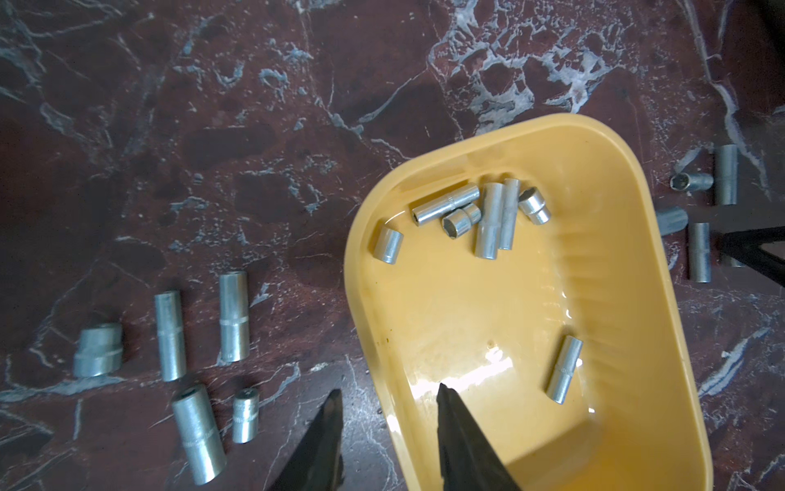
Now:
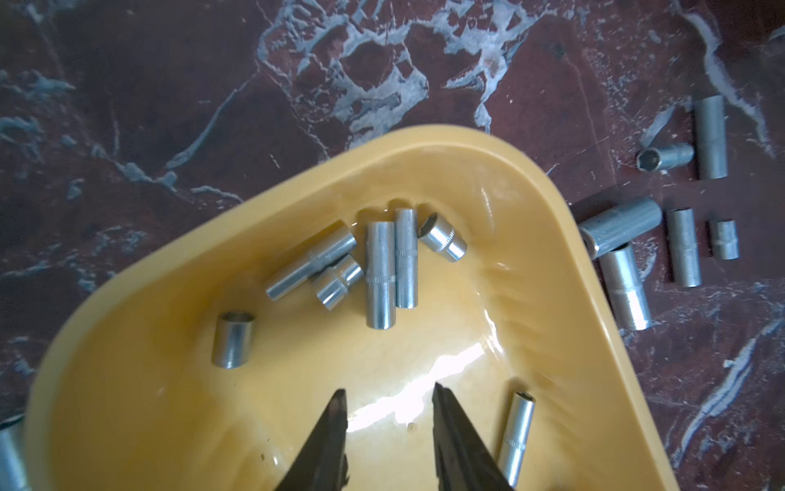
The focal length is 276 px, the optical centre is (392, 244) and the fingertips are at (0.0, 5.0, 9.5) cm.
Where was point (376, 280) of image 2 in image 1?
[489, 224]
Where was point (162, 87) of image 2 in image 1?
[366, 68]
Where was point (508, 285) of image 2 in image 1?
[579, 246]
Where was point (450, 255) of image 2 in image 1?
[538, 219]
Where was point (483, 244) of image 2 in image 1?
[563, 216]
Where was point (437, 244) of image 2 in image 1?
[531, 209]
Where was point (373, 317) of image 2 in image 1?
[482, 250]
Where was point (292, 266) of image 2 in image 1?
[435, 203]
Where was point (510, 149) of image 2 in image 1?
[617, 138]
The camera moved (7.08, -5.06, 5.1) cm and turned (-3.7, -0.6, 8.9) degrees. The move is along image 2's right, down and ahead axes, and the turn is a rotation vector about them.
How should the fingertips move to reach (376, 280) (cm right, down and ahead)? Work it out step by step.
Same point in image 1: (489, 224)
Lens distortion: small
Without the rotation = (489, 224) rotated by (3.7, 0.6, -8.9) degrees = (487, 191)
Shift in x = 487 - 376 = 111 px
Pixels from centre = 487 - 392 = 95 px
Depth = (focal length × move right - pixels from centre × move ahead) / shift = (276 × 7.08 - 95 × 5.1) / 111 = (1954.08 - 484.5) / 111 = 1469.58 / 111 = 13.2 cm
Right of the camera = (x - centre x) × depth / focal length = (376 - 392) × 13.2 / 276 = -0.8 cm
Down from the camera = (y - centre y) × depth / focal length = (280 - 244) × 13.2 / 276 = 1.7 cm
From the fingertips = (right, down, depth) - fingertips = (-0.8, 1.7, 13.2) - (0.0, 5.0, 9.5) = (-0.8, -3.3, 3.7) cm
Would the fingertips close on that exact spot? no
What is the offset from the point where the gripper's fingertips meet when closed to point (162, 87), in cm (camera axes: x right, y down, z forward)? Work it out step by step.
Same point in image 1: (366, 68)
Lens distortion: small
Without the rotation = (366, 68) rotated by (3.7, 0.6, -8.9) degrees = (338, 48)
Shift in x = 338 - 162 = 176 px
Pixels from centre = 338 - 392 = -54 px
Depth = (focal length × move right - pixels from centre × move ahead) / shift = (276 × 7.08 - (-54) × 5.1) / 176 = (1954.08 - (-275.4)) / 176 = 2229.48 / 176 = 12.7 cm
Right of the camera ≈ -10.6 cm
Down from the camera ≈ -6.8 cm
From the fingertips = (right, down, depth) - fingertips = (-10.6, -6.8, 12.7) - (0.0, 5.0, 9.5) = (-10.6, -11.8, 3.2) cm
Would the fingertips close on that exact spot? no
